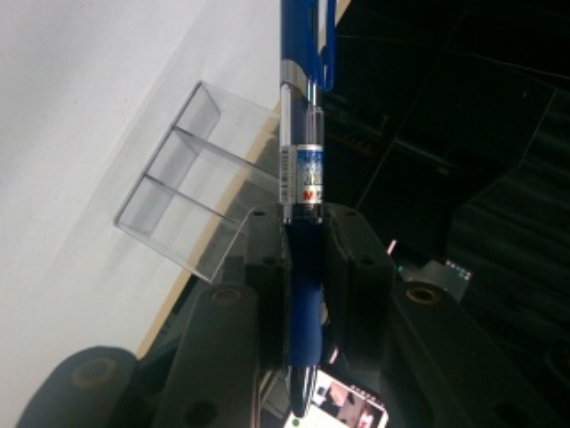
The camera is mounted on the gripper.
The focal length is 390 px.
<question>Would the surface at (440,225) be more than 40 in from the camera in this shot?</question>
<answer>yes</answer>
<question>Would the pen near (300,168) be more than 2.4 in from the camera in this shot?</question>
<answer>yes</answer>
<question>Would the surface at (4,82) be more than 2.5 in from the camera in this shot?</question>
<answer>yes</answer>
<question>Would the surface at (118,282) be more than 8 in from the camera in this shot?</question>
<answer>yes</answer>
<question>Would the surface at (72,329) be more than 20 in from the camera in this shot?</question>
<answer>no</answer>
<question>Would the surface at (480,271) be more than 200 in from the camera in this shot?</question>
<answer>no</answer>
